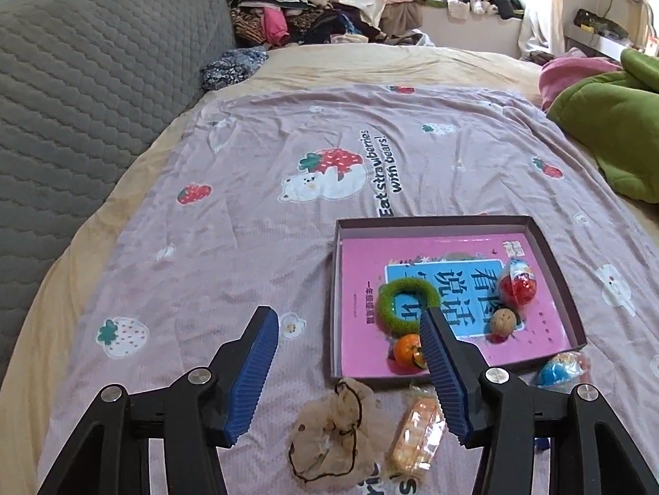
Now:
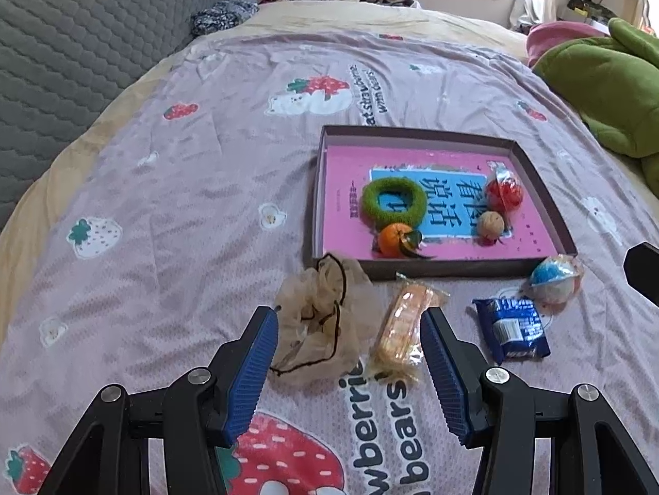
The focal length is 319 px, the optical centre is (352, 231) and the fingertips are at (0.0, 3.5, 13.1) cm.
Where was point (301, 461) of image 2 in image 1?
out of view
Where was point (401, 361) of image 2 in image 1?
[411, 469]
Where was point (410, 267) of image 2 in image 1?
[422, 378]
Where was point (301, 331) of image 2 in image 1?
[323, 444]
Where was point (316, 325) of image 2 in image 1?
[337, 435]
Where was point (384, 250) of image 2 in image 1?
[399, 361]
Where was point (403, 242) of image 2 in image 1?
[416, 356]
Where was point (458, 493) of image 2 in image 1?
out of view
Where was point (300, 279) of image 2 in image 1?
[321, 400]
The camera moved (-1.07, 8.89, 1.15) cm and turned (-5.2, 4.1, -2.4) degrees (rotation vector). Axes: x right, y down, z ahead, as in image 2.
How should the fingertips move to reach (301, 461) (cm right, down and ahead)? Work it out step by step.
In image 1: out of view, so can't triangulate
Depth by eye ~ 18.7 cm
Right of the camera ~ -3.7 cm
Down from the camera ~ 16.9 cm
Offset = (right, down, depth) - fingertips = (-3.7, 16.9, 18.7) - (0.0, 3.5, 13.1) = (-3.7, 13.4, 5.6) cm
Between the fingers? no
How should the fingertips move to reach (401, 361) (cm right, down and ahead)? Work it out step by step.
In image 1: (411, 469)
Lens distortion: too large to triangulate
Depth by eye ~ 22.4 cm
Right of the camera ~ 3.7 cm
Down from the camera ~ 9.8 cm
Offset = (right, down, depth) - fingertips = (3.7, 9.8, 22.4) - (0.0, 3.5, 13.1) = (3.7, 6.3, 9.3) cm
Between the fingers? no
